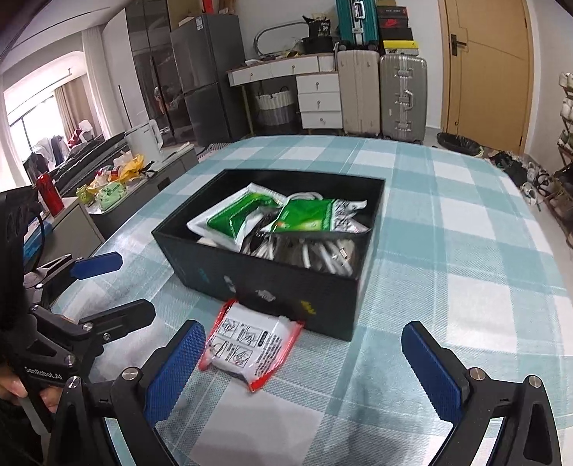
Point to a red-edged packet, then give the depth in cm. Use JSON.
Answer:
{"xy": [250, 346], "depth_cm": 14.7}

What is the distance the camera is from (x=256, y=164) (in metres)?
0.460

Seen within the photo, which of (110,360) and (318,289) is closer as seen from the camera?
(318,289)

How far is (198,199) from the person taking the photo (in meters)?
0.232

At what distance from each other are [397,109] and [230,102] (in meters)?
1.488

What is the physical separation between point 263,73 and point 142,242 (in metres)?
1.925

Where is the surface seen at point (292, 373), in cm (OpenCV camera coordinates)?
(0.3, 10.0, 15.0)

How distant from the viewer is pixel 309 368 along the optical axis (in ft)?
0.496

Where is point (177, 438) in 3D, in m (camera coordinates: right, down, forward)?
(-0.085, 0.146, 0.112)

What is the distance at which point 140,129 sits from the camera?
0.905 meters

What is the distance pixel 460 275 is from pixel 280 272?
180 millimetres

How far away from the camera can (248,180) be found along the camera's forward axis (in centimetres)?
26.1

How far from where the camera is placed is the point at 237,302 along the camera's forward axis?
0.195 m

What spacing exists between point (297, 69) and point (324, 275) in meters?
1.962

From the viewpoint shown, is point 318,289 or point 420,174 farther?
point 420,174

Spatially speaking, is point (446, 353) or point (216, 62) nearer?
point (446, 353)

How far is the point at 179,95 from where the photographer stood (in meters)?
2.206

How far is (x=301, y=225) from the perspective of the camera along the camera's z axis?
0.154 meters
